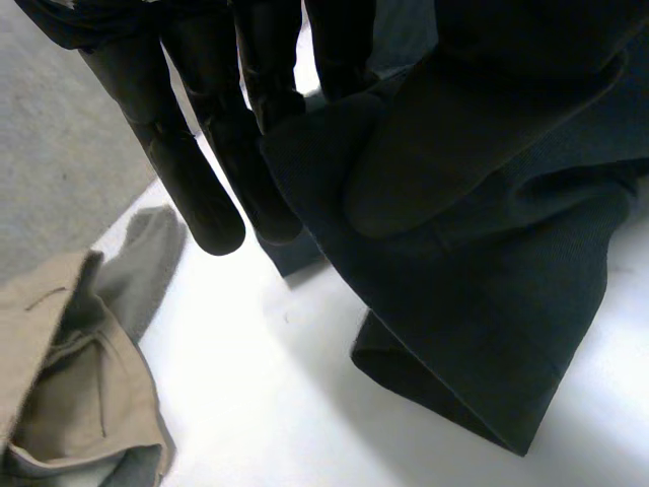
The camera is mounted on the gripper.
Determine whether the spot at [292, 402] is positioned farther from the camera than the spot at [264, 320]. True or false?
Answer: False.
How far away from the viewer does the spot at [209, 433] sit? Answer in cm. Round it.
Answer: 25
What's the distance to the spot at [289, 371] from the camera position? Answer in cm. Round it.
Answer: 25
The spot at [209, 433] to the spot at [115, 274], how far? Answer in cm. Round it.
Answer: 26
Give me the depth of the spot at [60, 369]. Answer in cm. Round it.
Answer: 33
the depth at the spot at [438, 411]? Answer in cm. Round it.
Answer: 18
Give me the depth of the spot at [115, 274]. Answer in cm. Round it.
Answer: 43
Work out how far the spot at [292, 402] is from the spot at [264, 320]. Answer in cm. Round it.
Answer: 8
